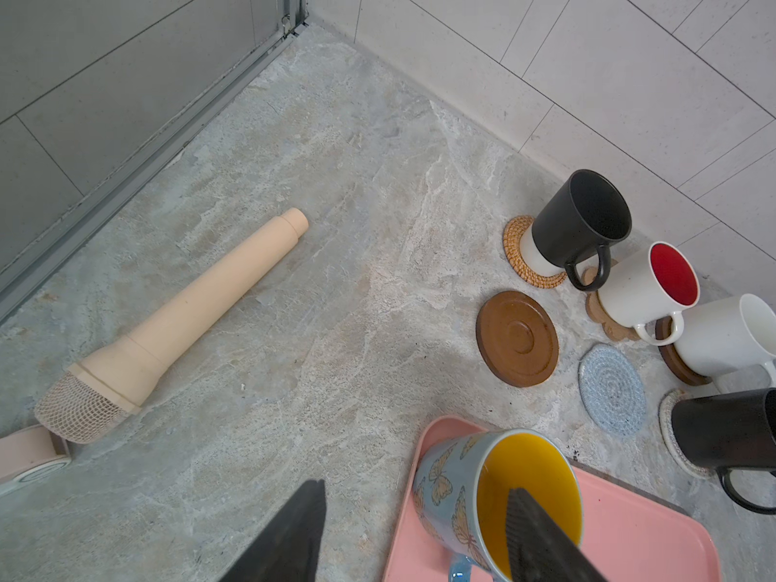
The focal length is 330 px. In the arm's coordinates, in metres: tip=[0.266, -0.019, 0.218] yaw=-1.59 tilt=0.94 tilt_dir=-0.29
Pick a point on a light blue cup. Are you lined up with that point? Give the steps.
Light blue cup: at (468, 474)
Spot straight below the gripper: (324, 478)
Error right in the picture: about 0.080 m
Error up in the picture: about 0.004 m
Picture right, in the arm's axes = (cos(yaw), sin(yaw)) = (cos(-1.59), sin(-1.59)) = (-0.019, -1.000)
Picture up, in the arm's axes = (-sin(yaw), cos(yaw)) = (1.000, -0.019)
Move = error right * picture right + error up * picture up = 0.080 * (-0.019, -1.000) + 0.004 * (1.000, -0.019) = (0.002, -0.080) m
New position = tip + move = (0.266, -0.019) + (0.002, -0.080) = (0.268, -0.099) m
Distance to move = sqrt(0.002^2 + (-0.080)^2) = 0.080 m
Lined up (within 0.02 m)? 0.080 >= 0.02, so no
